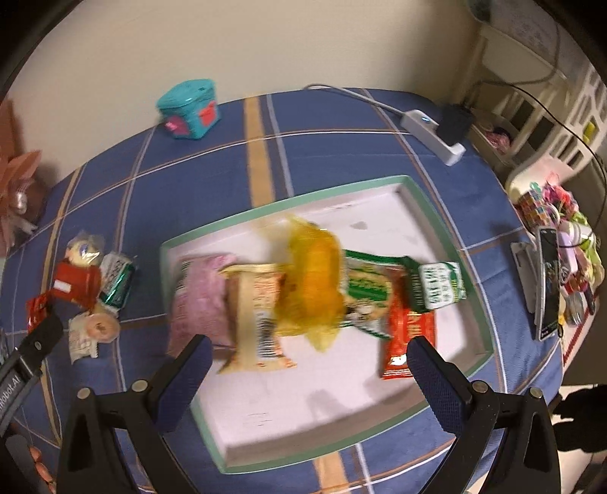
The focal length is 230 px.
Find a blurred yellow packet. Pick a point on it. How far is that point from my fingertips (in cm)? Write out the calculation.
Where the fingertips would meet: at (310, 331), depth: about 12.9 cm
Blurred yellow packet: at (315, 281), depth: about 18.0 cm
Forward = object depth - fingertip depth = 18.0 - 12.9 = 5.1 cm
Right of the fingertips: about 0.5 cm
Down from the fingertips: about -2.5 cm
Distance = sqrt(forward^2 + right^2 + down^2) = sqrt(5.1^2 + 0.5^2 + (-2.5)^2) = 5.7 cm
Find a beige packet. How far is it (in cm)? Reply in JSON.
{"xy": [258, 315], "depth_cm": 17.2}
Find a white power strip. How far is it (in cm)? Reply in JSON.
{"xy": [433, 131], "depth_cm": 29.9}
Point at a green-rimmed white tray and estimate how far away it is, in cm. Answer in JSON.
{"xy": [342, 190], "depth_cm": 24.3}
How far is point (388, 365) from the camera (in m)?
0.19
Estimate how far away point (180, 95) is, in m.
0.23
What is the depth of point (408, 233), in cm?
25.3
